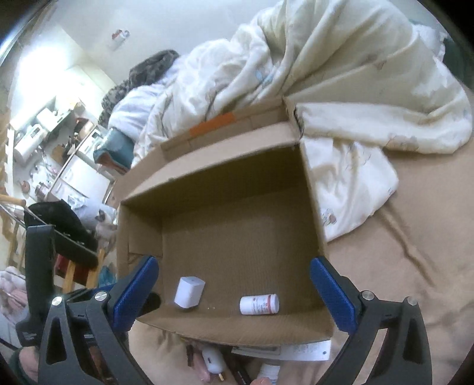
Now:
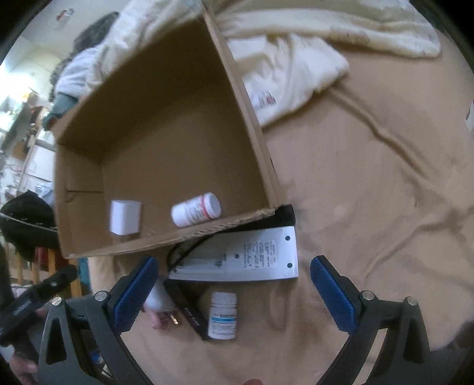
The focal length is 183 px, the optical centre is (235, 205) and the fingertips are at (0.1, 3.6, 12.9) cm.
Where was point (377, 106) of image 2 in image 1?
[413, 225]
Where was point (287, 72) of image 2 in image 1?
[349, 190]
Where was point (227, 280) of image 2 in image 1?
[278, 358]
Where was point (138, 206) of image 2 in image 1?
[202, 285]
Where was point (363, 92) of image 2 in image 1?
[406, 210]
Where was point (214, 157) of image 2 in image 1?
[280, 263]
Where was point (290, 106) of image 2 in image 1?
[348, 228]
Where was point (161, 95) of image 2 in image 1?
[238, 190]
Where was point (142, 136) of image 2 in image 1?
[211, 220]
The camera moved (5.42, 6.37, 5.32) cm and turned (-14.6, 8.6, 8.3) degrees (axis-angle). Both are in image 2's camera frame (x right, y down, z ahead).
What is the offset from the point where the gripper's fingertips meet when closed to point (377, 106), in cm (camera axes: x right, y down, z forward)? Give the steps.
In image 1: (413, 225)
Lens distortion: too large to triangulate
Depth ≈ 14.0 cm
Right of the camera ≈ 16.4 cm
Down from the camera ≈ -11.5 cm
Offset = (right, down, depth) - fingertips = (16.4, -11.5, 14.0) - (0.1, 3.6, 12.9) = (16.3, -15.1, 1.1) cm
Between the fingers? no
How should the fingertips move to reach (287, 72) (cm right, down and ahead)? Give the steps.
In image 1: (349, 190)
Lens distortion: too large to triangulate
Depth ≈ 17.4 cm
Right of the camera ≈ 6.3 cm
Down from the camera ≈ -16.4 cm
Offset = (right, down, depth) - fingertips = (6.3, -16.4, 17.4) - (0.1, 3.6, 12.9) = (6.2, -20.0, 4.5) cm
Between the fingers? no
